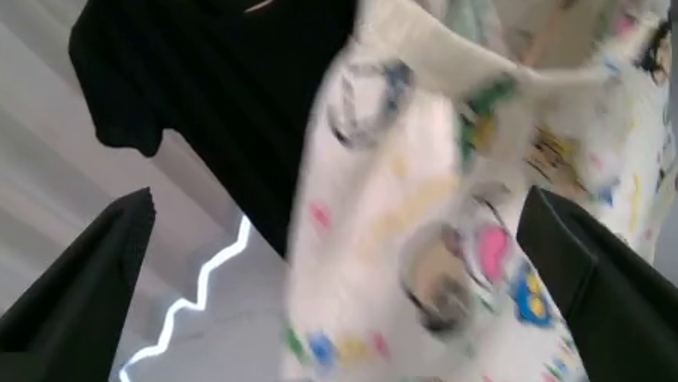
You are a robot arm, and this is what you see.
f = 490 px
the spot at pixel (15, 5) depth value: 892mm
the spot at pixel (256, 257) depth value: 1553mm
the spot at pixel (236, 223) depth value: 1598mm
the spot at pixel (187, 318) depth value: 1487mm
